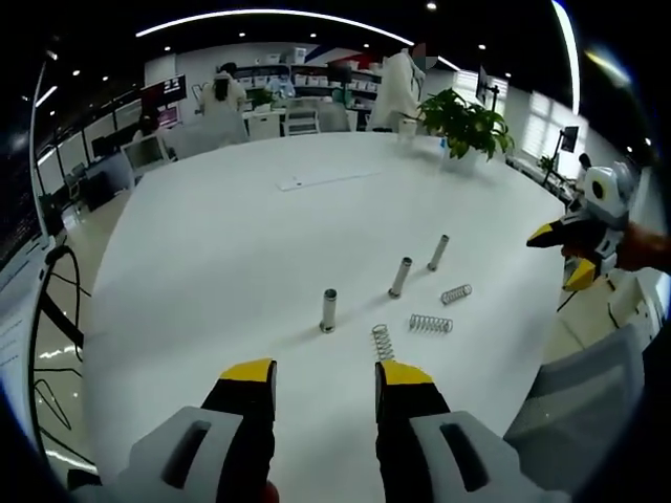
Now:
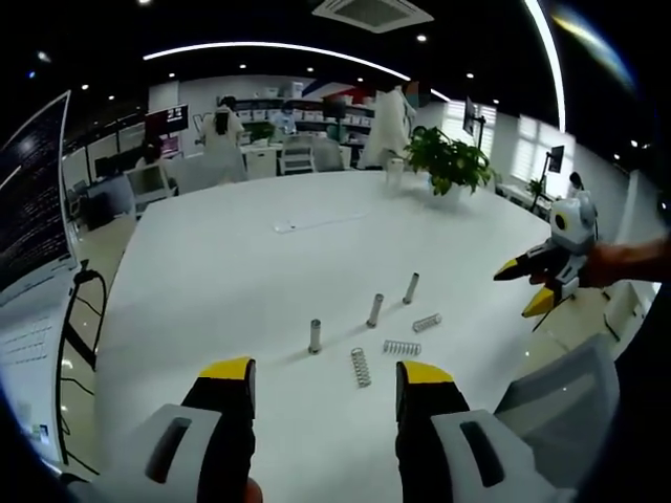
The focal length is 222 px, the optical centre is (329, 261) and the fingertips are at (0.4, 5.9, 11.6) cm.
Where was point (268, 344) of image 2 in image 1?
[274, 319]
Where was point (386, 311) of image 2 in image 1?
[410, 279]
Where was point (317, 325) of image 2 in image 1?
[332, 296]
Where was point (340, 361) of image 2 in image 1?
[359, 339]
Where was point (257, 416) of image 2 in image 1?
[277, 418]
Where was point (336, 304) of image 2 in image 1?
[351, 270]
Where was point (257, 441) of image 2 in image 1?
[276, 442]
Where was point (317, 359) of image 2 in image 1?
[331, 337]
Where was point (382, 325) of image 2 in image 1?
[406, 295]
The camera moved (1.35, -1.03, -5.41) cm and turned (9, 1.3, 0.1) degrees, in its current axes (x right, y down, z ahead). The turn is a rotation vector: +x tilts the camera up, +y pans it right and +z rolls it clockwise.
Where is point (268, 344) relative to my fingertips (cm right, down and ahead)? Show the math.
Same point in image 1: (274, 319)
Lens distortion: too large to triangulate
Depth by eye ≈ 28.0 cm
Right of the camera ≈ -8.3 cm
Down from the camera ≈ 11.3 cm
From the fingertips = (right, down, depth) - fingertips = (-8.3, 11.3, 28.0) - (0.4, 5.9, 11.6) = (-8.7, 5.4, 16.4) cm
Would closing now pinch that exact spot? no
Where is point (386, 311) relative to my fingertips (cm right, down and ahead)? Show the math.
Same point in image 1: (410, 279)
Lens distortion: too large to triangulate
Depth by eye ≈ 34.5 cm
Right of the camera ≈ 9.1 cm
Down from the camera ≈ 8.1 cm
From the fingertips = (right, down, depth) - fingertips = (9.1, 8.1, 34.5) - (0.4, 5.9, 11.6) = (8.7, 2.2, 22.9) cm
Would closing now pinch that exact spot? no
